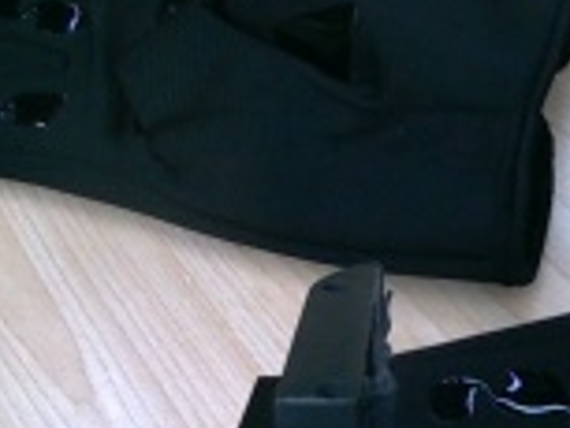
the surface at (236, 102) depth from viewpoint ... 22 cm
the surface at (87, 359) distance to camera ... 21 cm
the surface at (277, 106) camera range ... 21 cm
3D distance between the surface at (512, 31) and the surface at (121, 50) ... 11 cm
